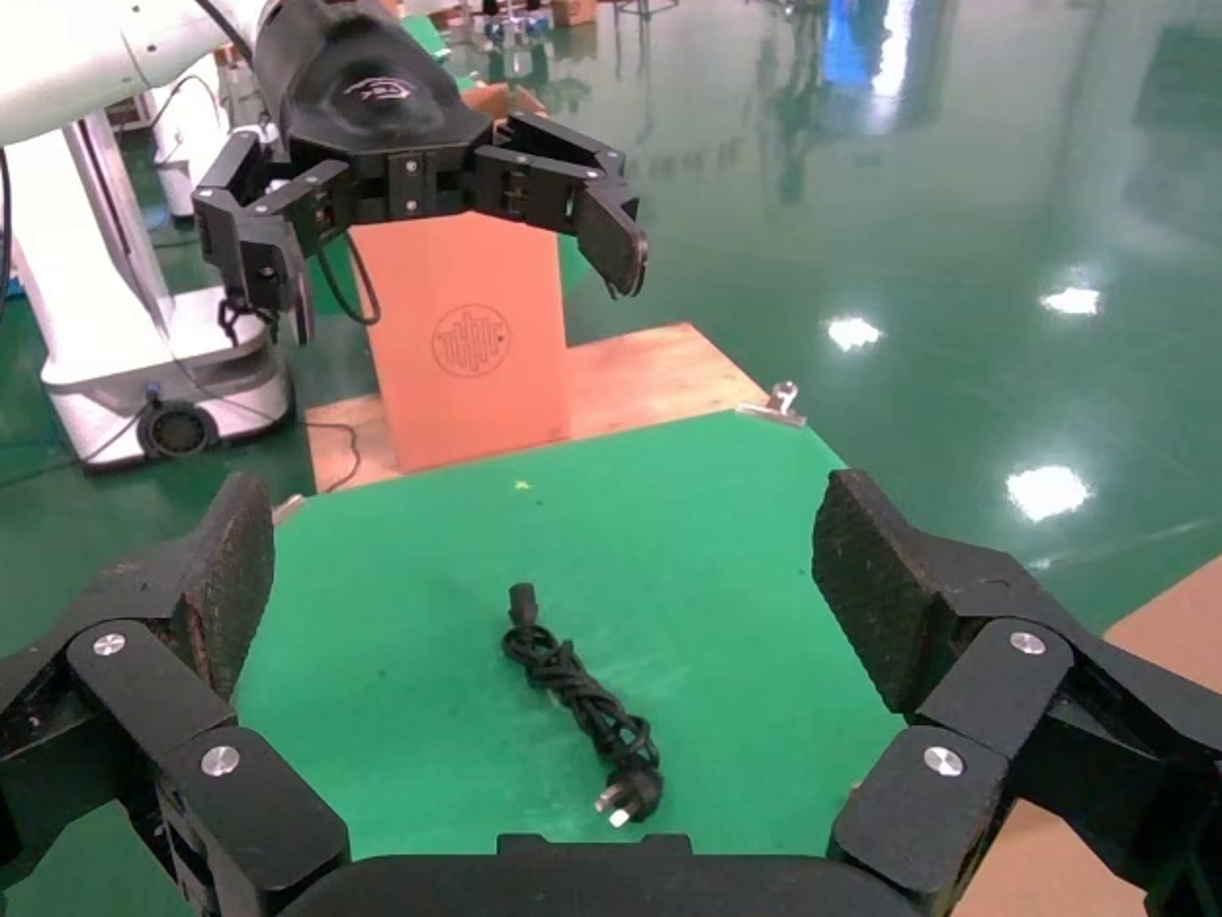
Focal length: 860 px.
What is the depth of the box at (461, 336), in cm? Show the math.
Actual size ≈ 29.4 cm
Opposite edges: (374, 351), (561, 319)
Size in the image = √((561 − 374)² + (351 − 319)²) = 190 px
Depth = focal length × actual size ÷ size in the image = 860 × 29.4 ÷ 190 = 133.1 cm
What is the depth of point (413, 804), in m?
0.521
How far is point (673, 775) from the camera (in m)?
0.520
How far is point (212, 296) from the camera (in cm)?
167.9
